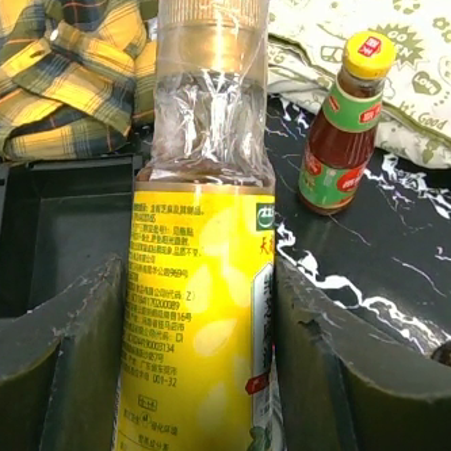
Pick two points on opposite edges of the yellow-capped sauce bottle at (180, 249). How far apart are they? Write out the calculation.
Physical span ≈ 3.5 cm
Opposite edges: (130, 249), (272, 250)
Span in the image = √((272 - 130)² + (250 - 249)²) = 142 px
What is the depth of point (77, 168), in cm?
47.4
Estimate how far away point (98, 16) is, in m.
0.536
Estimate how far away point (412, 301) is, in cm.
45.3
